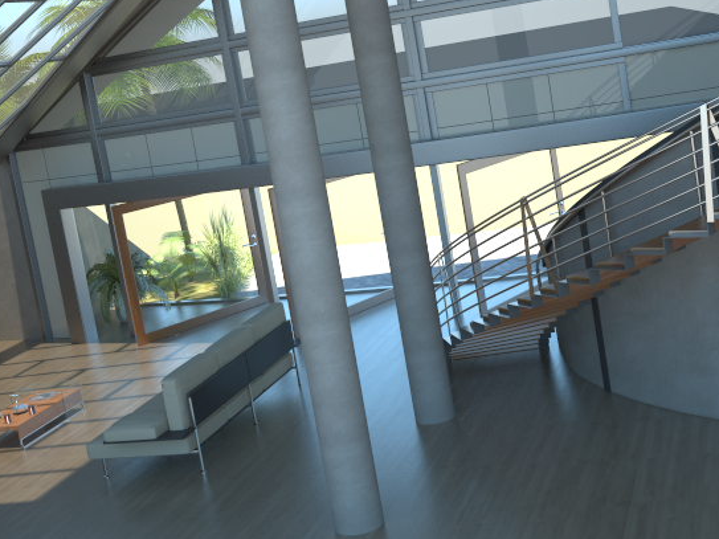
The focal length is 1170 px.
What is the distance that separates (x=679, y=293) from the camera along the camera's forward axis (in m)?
9.83

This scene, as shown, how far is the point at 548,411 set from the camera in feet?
35.5

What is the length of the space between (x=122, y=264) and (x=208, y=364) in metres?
5.38

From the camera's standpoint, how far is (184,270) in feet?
55.3

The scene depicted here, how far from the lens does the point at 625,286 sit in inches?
409

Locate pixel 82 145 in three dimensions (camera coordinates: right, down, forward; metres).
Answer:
(-3.93, -1.77, 16.69)

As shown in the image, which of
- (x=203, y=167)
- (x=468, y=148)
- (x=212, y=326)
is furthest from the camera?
(x=212, y=326)

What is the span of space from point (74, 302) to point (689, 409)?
388 inches

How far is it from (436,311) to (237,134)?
5558mm

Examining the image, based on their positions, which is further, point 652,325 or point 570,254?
point 570,254

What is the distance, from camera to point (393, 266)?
35.5 ft

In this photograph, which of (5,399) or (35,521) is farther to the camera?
(5,399)

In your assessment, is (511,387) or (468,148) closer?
(511,387)

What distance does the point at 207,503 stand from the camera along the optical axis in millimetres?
10053

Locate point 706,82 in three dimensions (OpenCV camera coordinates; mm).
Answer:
(4071, -2187, 13562)

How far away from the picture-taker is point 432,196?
26.3 metres

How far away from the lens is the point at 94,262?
19335 millimetres

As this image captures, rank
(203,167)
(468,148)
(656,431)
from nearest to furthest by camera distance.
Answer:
(656,431)
(468,148)
(203,167)

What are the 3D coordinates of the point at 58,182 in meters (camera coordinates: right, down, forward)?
(-4.35, -1.27, 17.08)

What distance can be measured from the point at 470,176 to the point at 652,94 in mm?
2361

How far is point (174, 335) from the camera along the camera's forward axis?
54.7 feet

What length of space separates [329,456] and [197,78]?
8022 mm

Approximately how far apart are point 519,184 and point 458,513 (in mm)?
6853
